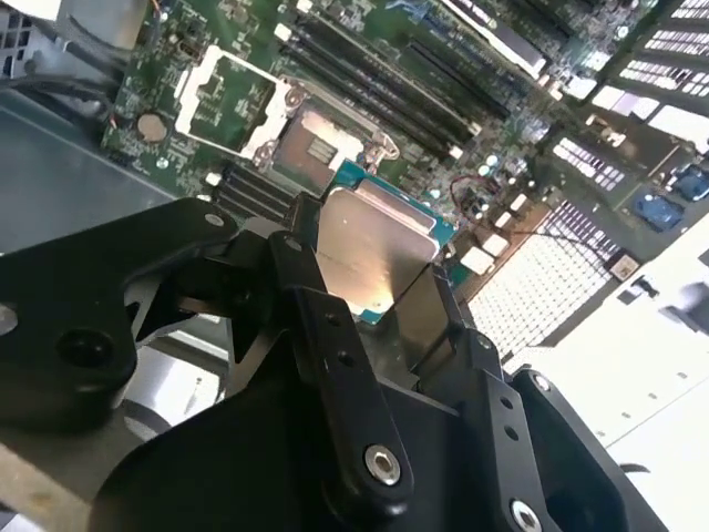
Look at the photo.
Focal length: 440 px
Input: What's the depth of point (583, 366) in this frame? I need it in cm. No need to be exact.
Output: I'd say 49 cm.
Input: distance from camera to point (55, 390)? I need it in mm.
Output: Around 55 mm.
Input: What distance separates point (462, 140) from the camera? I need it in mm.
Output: The depth is 318 mm.
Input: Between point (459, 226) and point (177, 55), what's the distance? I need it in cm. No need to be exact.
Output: They're about 25 cm apart.
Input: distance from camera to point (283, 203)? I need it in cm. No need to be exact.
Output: 35 cm, roughly.
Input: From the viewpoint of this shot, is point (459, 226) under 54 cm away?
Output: yes
